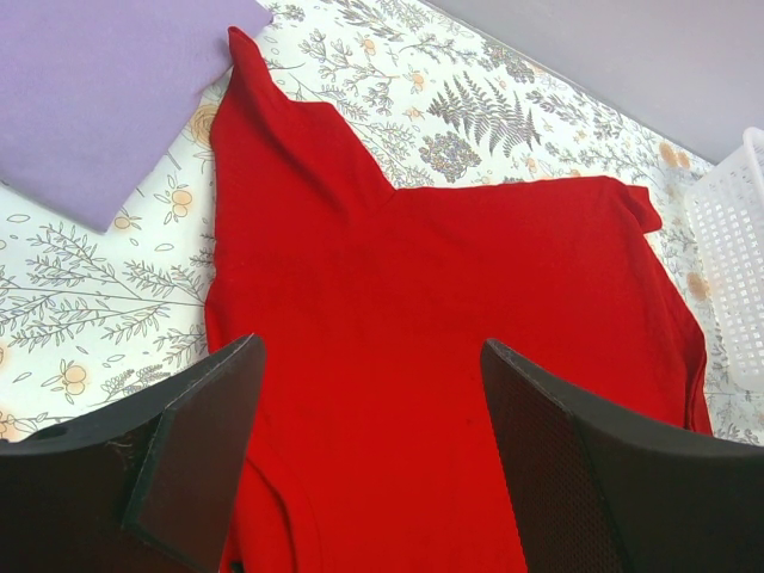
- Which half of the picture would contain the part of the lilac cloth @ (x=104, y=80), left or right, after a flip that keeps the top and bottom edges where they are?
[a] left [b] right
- b
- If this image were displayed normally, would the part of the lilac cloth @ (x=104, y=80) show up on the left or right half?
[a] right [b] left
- b
